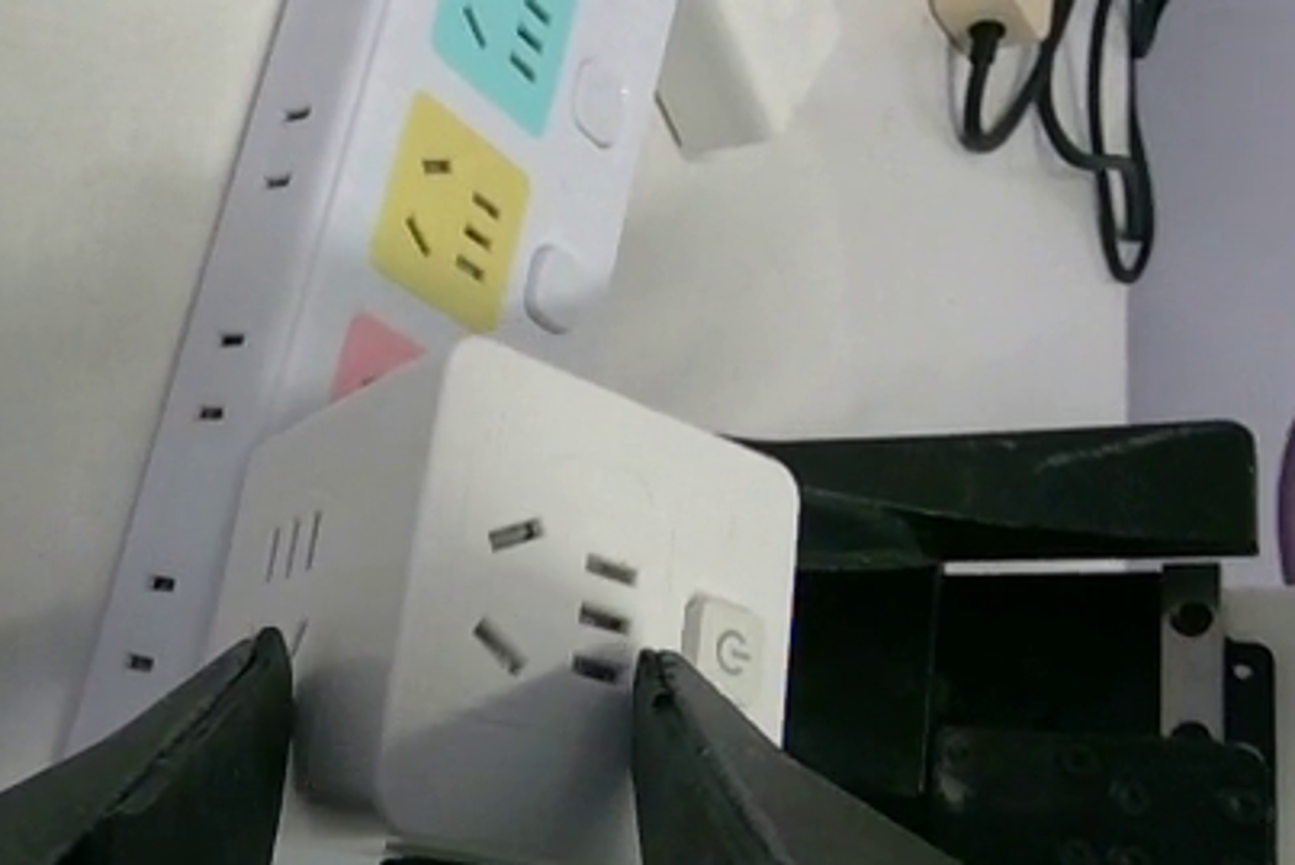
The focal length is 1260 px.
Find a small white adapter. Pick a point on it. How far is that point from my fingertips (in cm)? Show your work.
Where the fingertips would meet: at (459, 672), depth ≈ 14.9 cm
Small white adapter: at (467, 545), depth ≈ 14.9 cm
Forward = object depth - fingertip depth = 14.9 - 14.9 = 0.0 cm
Right of the fingertips ≈ 0.1 cm
Down from the fingertips ≈ -1.5 cm
Total distance = √(forward² + right² + down²) = √(0.0² + 0.1² + (-1.5)²) = 1.5 cm
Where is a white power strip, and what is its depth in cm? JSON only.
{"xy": [432, 178], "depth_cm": 22.3}
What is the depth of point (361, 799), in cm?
13.9
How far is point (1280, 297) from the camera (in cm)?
68.8
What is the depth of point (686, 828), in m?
0.105
